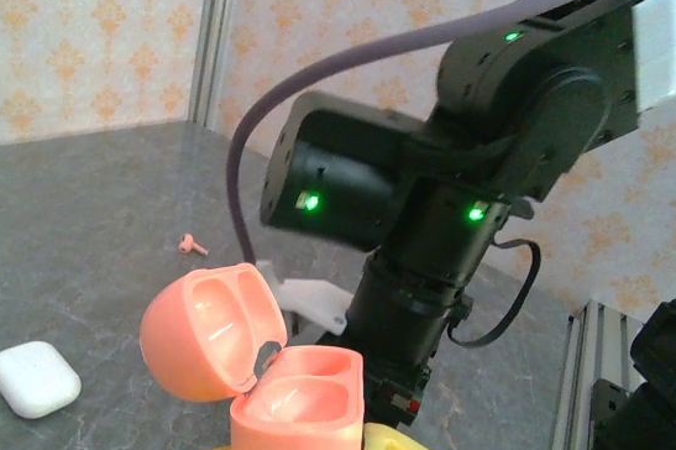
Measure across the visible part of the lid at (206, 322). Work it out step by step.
Real span ≈ 2.0 cm
Edges: (185, 276), (239, 393)
Span in pixels = √((239 - 185)² + (393 - 276)²) = 129 px
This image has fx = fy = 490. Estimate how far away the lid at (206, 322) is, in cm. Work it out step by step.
Distance from the camera = focal length × real span / span in pixels = 490 × 2.0 / 129 = 7.6 cm
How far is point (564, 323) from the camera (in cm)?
60.8
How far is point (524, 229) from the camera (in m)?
0.702
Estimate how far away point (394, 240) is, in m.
0.263
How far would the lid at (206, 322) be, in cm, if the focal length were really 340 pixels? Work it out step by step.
Distance from the camera = focal length × real span / span in pixels = 340 × 2.0 / 129 = 5.3 cm
